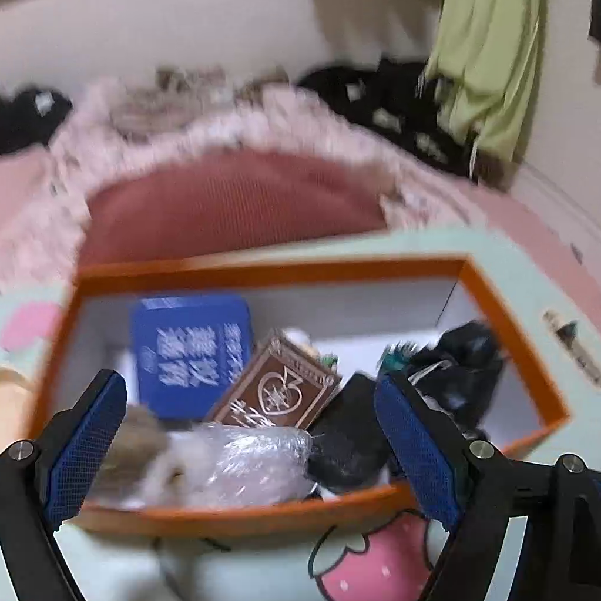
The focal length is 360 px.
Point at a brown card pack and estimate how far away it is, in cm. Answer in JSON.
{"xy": [273, 396], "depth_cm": 15.7}
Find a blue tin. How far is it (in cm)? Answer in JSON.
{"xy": [191, 349], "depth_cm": 17.8}
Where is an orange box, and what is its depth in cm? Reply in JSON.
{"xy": [251, 516], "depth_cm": 10.1}
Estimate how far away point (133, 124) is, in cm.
87.5
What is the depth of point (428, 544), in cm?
12.7
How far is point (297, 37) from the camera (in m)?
1.048
